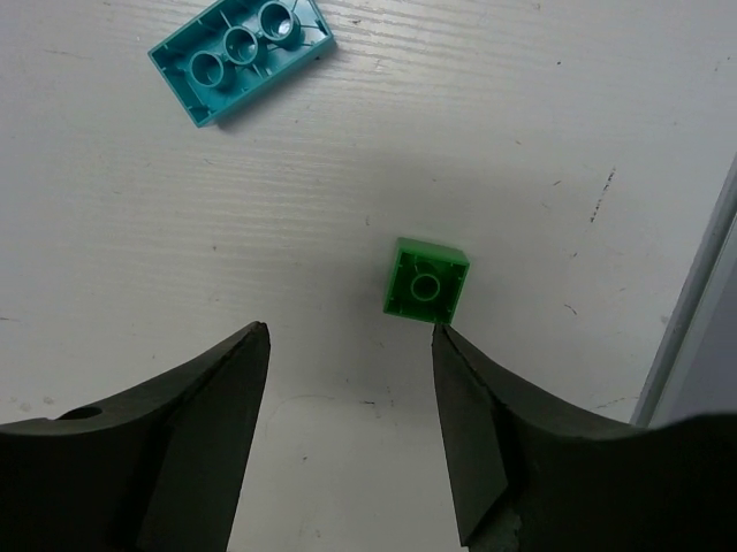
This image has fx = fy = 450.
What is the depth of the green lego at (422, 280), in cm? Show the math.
Physical size ≈ 3.2 cm
Edges: (391, 274), (461, 289)
Apparent size = √((461 − 391)² + (289 − 274)²) = 72 px
Depth = focal length × physical size ÷ apparent size = 450 × 3.2 ÷ 72 = 20.0 cm
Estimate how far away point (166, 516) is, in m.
0.07
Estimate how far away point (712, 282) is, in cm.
22.8
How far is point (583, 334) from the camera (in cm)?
23.3
